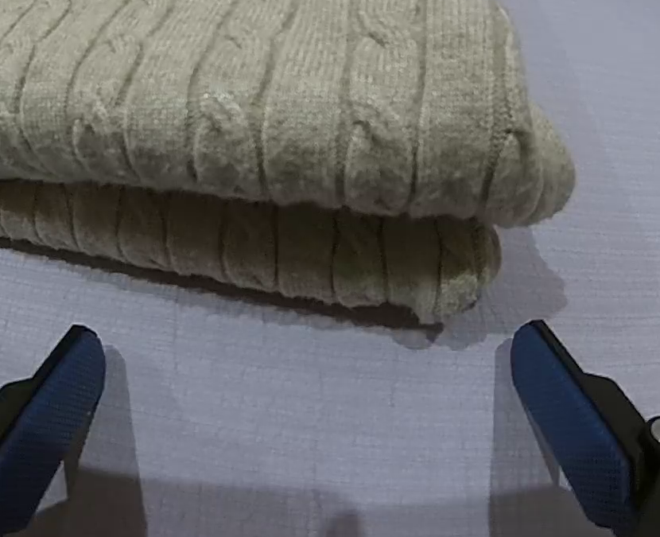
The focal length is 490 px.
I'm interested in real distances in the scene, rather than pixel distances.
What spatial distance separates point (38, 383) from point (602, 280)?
145 millimetres

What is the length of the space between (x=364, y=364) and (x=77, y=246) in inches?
3.15

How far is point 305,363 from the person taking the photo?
116mm

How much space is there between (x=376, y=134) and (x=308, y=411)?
0.213 ft

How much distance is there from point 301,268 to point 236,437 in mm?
42

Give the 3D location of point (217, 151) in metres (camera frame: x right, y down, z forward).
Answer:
(-0.020, -0.021, 0.085)

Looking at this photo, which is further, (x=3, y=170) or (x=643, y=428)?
(x=3, y=170)

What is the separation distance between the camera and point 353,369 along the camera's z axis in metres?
0.116

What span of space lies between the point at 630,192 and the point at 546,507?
0.346ft

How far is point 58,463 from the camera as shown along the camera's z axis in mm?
82

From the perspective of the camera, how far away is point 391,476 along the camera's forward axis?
103mm

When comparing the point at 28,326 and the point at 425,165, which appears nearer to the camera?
the point at 425,165

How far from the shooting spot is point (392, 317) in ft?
0.401

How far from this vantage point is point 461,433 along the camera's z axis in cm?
10.9

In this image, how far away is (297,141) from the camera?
82 mm

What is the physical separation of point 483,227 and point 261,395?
64 millimetres

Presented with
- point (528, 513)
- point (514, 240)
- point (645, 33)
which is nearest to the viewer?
point (528, 513)

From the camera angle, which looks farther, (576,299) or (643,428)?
(576,299)

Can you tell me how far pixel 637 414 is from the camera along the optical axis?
74mm

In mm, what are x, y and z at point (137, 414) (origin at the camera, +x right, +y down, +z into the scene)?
(-45, 36, 107)

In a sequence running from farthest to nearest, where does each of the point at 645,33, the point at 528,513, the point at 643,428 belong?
the point at 645,33 > the point at 528,513 > the point at 643,428

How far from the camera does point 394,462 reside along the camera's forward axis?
0.105 meters

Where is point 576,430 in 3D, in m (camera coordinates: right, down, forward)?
(0.047, 0.033, 0.082)
